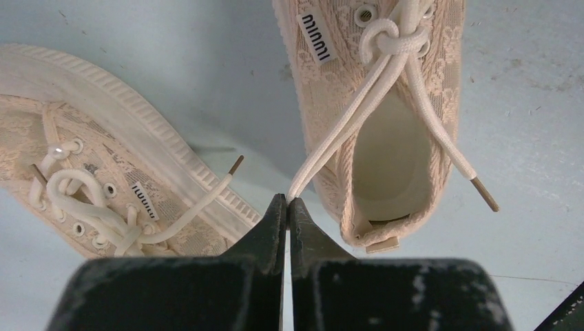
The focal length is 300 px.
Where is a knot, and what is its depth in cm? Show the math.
Pixel: (382, 39)
Opposite edges: (387, 19), (396, 53)
Span in the image = √((396 - 387)² + (53 - 19)²) = 35 px
Actual span ≈ 1.2 cm
Depth = focal length · actual span / span in the image = 300 · 1.2 / 35 = 10.3 cm
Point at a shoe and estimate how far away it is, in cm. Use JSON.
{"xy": [102, 169], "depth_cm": 16.7}
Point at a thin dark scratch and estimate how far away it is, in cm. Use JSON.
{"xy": [512, 277], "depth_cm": 23.2}
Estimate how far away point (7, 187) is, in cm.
18.3
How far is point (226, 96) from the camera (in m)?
0.201
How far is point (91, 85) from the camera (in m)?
0.180
